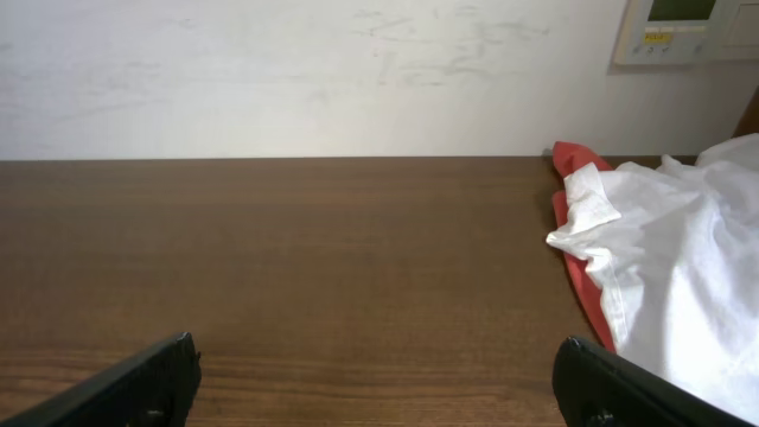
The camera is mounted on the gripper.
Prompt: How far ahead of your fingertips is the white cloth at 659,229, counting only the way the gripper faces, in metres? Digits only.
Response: 0.239

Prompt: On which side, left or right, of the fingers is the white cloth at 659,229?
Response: right

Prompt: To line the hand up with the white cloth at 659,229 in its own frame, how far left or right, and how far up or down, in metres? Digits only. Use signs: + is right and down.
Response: 0.257, 0.087

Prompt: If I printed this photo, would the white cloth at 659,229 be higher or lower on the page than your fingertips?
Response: higher

